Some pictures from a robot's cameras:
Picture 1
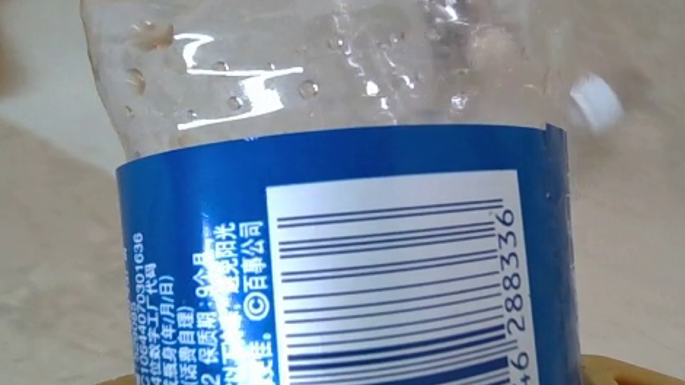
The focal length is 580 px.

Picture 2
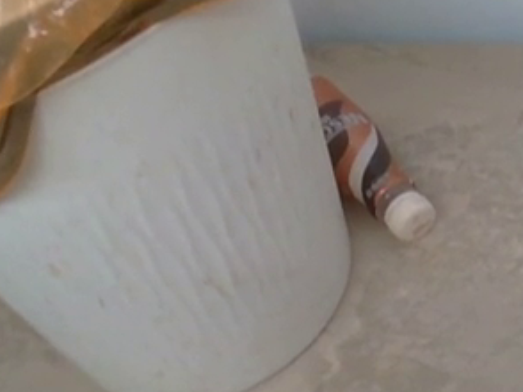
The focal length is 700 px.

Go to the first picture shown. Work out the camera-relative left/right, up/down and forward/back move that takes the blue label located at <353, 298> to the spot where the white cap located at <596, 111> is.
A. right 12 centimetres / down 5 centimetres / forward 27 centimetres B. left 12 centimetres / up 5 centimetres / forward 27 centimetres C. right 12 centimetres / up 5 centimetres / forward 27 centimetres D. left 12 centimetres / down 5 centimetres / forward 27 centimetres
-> C
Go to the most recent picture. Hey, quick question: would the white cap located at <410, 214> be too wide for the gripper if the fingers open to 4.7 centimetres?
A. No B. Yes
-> A
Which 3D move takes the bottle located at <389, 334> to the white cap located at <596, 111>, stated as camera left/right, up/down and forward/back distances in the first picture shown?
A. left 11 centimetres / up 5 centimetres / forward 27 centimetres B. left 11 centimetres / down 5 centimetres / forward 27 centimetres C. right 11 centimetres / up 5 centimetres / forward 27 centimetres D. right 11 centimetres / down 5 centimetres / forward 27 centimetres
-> C
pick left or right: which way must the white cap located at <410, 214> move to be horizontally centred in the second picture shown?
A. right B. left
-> B
